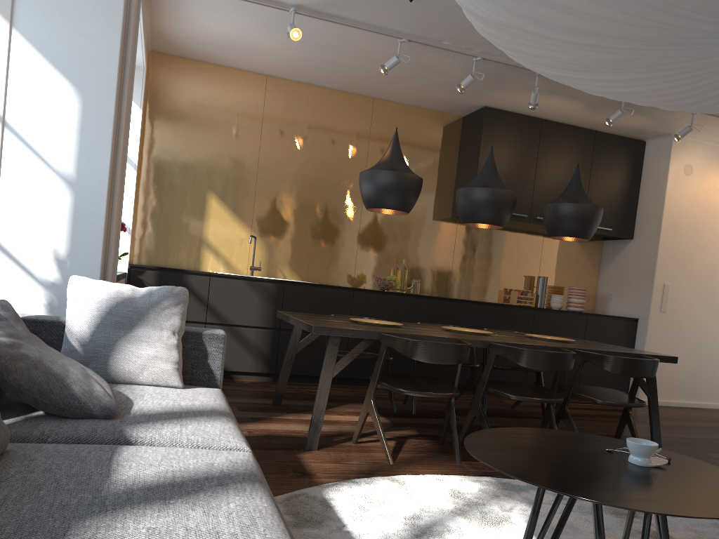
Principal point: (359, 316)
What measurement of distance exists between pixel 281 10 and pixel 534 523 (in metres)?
3.83

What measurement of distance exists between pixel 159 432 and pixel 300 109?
187 inches

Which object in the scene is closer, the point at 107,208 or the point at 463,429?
the point at 107,208

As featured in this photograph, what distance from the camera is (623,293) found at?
6.79m

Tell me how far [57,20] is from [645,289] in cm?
580

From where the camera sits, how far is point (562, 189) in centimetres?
639

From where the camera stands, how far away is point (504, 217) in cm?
411

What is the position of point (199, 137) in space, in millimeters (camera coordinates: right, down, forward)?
(-1469, -1640, 5711)

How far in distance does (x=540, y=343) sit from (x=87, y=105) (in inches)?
113

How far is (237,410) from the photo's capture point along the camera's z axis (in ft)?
13.6

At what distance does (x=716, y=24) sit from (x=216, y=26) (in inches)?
175

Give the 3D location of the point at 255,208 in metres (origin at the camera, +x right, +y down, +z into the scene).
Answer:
(-0.99, -1.03, 5.92)

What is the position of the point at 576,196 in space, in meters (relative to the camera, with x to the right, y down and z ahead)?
(1.51, -0.84, 4.33)

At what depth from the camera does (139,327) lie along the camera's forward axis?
2.48 m

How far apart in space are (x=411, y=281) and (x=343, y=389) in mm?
1603

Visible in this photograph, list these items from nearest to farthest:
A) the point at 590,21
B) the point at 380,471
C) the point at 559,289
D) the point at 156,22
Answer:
the point at 590,21 → the point at 380,471 → the point at 156,22 → the point at 559,289

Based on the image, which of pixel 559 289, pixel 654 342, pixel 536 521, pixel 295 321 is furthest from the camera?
pixel 559 289

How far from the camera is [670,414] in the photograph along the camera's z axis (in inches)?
237

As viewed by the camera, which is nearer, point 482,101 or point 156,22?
point 156,22

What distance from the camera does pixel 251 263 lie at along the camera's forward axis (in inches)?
234

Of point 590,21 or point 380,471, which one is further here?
point 380,471

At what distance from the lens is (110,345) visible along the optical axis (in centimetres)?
240

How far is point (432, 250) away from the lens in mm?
6514
